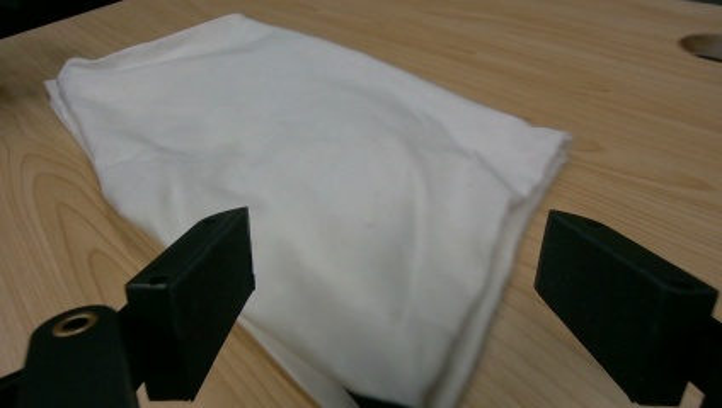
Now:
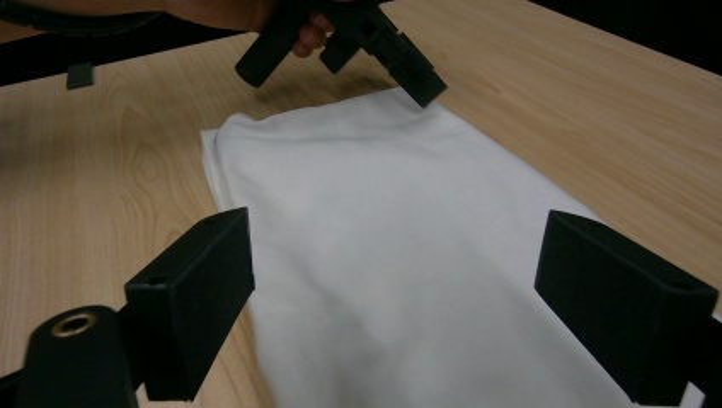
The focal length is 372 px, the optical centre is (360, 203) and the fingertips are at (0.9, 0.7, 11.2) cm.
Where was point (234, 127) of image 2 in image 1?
[72, 68]
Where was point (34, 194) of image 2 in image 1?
out of view
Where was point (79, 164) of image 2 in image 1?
out of view
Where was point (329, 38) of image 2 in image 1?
out of view
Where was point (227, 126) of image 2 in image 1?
[65, 69]
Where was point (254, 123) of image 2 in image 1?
[92, 61]
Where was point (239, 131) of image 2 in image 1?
[78, 71]
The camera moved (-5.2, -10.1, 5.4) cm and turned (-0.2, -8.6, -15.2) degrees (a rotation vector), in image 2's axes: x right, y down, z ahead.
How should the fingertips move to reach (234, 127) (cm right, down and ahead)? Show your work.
Same point in image 1: (72, 68)
Lens distortion: small
Corrected for the turn = (72, 68) rotated by (0.2, 8.6, 15.2) degrees = (192, 21)
Parallax in y = 21 - 127 = -106 px
Pixels from centre = 21 - 203 = -182 px
Depth = (focal length * move down - pixels from centre * move ahead) / parallax = (372 * (-10.1) - (-182) * 5.4) / (-106) = (-3757.2 - (-982.8)) / (-106) = -2774.4 / (-106) = 26.2 cm
Right of the camera = (x - centre x) * depth / focal length = (234 - 360) * 26.2 / 372 = -8.9 cm
Down from the camera = (y - centre y) * depth / focal length = (127 - 203) * 26.2 / 372 = -5.4 cm
Offset = (right, down, depth) - fingertips = (-8.9, -5.4, 26.2) - (0.9, 0.7, 11.2) = (-9.8, -6.1, 15.0) cm
Between the fingers? no
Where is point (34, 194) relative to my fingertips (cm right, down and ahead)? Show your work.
Same point in image 1: out of view, so can't triangulate
Estimated depth ~ 23.7 cm
Right of the camera ~ -21.0 cm
Down from the camera ~ -0.6 cm
Offset = (right, down, depth) - fingertips = (-21.0, -0.6, 23.7) - (0.9, 0.7, 11.2) = (-21.9, -1.3, 12.5) cm
Between the fingers? no
